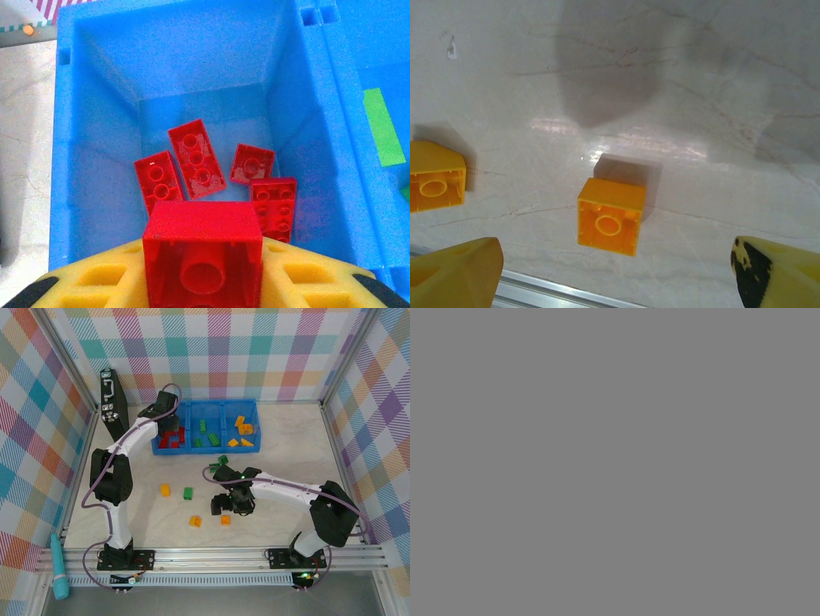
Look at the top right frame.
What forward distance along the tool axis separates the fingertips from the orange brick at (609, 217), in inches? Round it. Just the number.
1
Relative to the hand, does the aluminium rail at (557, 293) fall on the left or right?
left
